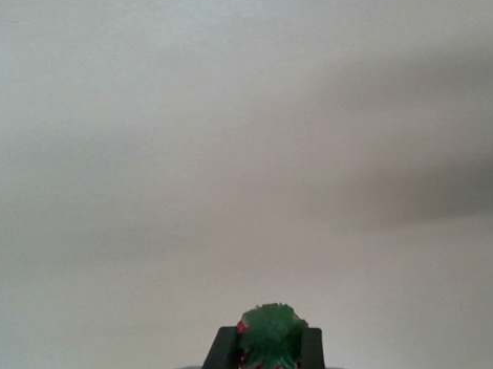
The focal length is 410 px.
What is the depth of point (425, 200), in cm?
34.9
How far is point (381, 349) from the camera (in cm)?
42.2
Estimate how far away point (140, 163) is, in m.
0.374
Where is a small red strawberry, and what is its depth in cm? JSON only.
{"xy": [271, 328], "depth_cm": 14.7}
